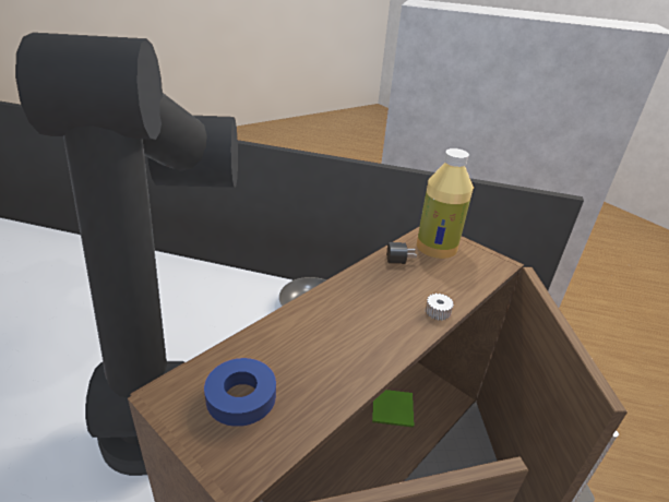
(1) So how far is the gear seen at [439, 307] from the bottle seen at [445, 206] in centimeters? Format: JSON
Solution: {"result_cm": 15.1}
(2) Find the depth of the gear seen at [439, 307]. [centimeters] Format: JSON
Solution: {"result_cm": 58.6}
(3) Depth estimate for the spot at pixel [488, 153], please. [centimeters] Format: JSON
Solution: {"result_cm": 186.4}
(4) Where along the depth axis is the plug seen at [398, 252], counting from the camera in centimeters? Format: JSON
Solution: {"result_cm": 67.1}
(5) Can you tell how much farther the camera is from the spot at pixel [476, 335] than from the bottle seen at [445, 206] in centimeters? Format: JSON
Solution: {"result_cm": 14.3}
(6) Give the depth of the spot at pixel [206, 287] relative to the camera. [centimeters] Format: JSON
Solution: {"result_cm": 109.4}
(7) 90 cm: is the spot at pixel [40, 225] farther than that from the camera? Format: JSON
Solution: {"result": true}
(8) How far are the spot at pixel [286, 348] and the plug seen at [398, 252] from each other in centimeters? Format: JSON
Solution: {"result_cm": 22.4}
